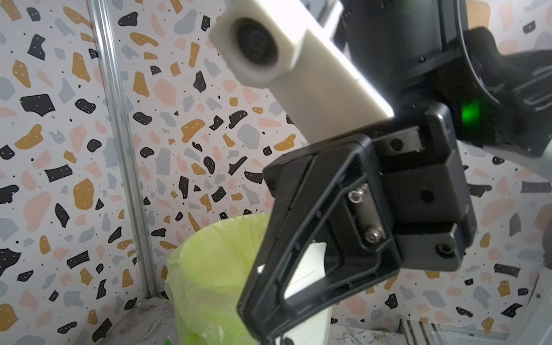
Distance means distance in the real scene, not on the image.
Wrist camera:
Quick check: how far is the spot at (x=321, y=194) from the spot at (x=95, y=208)? No need to be exact. Reply in plain English.
Close to 69 cm.
How far away from the viewer does the spot at (x=220, y=185) sit? No need to be exact. Reply in plain English.
Estimated at 70 cm.
What's the depth of the spot at (x=95, y=208) in this frame? No need to be exact. Reply in plain English.
About 63 cm from the camera.
Checking: how far is the spot at (x=35, y=5) from my camera right now? No need to be exact. Reply in plain English.
The spot at (x=35, y=5) sits about 53 cm away.
What's the depth to the spot at (x=321, y=194)? No need to be exact. Reply in plain English.
Approximately 11 cm.
Find the distance between the spot at (x=190, y=278) and the camera. No need to be exact. Reply in plain English.
That's 34 cm.
Tell me the distance from the viewpoint to the spot at (x=335, y=116). No need to be exact. Reply in plain English.
It's 13 cm away.
